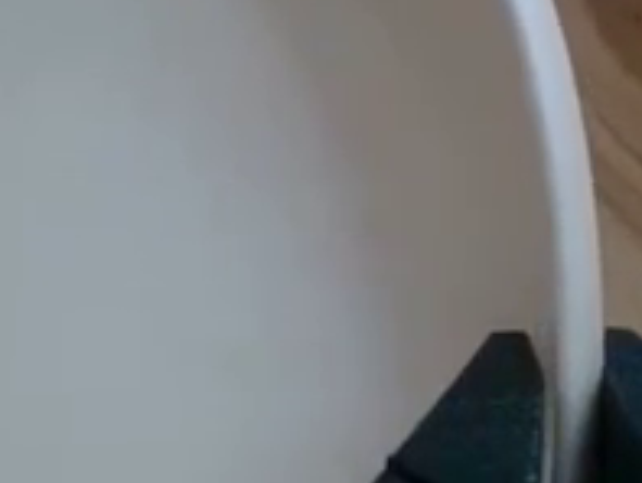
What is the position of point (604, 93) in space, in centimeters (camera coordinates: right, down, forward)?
(5.3, -2.7, 19.0)

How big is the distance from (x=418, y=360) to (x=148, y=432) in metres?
0.044

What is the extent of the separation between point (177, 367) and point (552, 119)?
2.72 inches

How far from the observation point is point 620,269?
192mm

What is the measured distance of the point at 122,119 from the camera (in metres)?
0.149

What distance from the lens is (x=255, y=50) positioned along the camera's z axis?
135 mm

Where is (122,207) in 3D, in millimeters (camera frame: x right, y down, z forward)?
(-27, -5, 150)

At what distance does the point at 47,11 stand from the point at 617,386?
10.3cm

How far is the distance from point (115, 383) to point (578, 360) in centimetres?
7.8

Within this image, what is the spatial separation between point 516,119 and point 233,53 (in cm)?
4.6

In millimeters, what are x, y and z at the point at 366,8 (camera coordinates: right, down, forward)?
(6, -27, 122)

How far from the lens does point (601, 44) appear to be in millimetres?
189

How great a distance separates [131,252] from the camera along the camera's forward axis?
0.149m

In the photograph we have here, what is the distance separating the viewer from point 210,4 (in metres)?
0.139

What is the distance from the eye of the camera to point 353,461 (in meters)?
0.131

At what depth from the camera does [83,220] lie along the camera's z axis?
154 mm

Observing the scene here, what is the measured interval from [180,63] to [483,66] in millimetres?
49

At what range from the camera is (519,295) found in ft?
0.361
